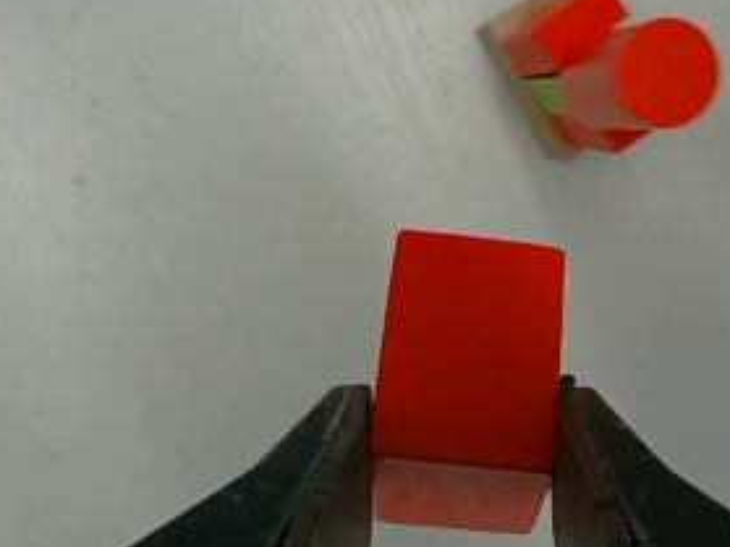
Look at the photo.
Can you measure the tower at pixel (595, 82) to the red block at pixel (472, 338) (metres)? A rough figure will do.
0.12 m

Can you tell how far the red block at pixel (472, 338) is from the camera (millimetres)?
142 mm

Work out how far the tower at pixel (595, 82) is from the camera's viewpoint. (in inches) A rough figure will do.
10 in

